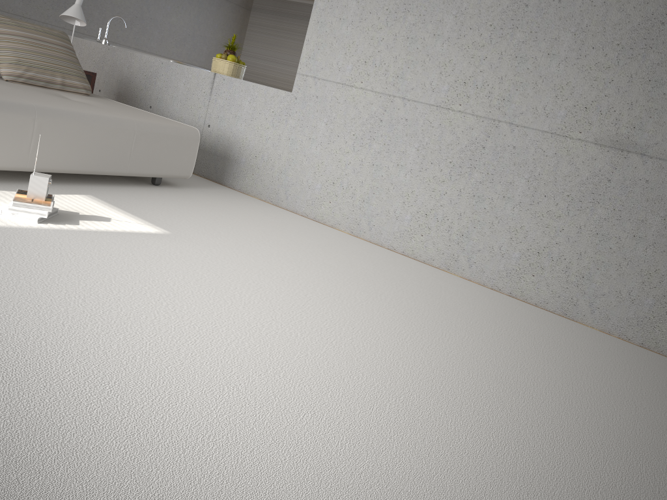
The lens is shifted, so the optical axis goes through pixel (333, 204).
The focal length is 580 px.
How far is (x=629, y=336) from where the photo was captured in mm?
3754

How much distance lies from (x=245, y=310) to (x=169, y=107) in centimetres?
385

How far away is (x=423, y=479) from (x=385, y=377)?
2.04ft

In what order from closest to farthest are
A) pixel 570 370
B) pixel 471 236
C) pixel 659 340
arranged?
1. pixel 570 370
2. pixel 659 340
3. pixel 471 236

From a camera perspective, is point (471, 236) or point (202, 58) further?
point (202, 58)

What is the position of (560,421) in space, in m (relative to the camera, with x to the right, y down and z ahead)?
(0.90, 0.87, 2.29)

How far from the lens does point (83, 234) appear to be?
3.03 meters

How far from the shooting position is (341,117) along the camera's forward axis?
4.86 metres

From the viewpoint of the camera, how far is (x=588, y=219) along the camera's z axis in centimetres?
387

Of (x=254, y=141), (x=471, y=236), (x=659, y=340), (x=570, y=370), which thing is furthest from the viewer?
(x=254, y=141)

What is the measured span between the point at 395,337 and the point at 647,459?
1101 millimetres

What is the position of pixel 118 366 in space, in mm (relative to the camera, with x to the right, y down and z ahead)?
(-686, 519, 1835)

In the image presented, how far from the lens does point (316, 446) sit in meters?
1.69

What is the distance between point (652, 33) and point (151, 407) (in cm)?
367

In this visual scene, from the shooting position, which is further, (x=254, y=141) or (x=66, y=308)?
(x=254, y=141)

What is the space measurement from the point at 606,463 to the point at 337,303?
140cm

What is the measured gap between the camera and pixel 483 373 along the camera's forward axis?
2578mm

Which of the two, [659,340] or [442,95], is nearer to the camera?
[659,340]

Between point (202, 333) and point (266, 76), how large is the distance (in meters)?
8.63

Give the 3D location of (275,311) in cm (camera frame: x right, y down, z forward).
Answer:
(-27, 50, 266)

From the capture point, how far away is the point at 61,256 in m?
2.63

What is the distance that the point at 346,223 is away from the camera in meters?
4.84

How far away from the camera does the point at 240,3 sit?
10.3 m
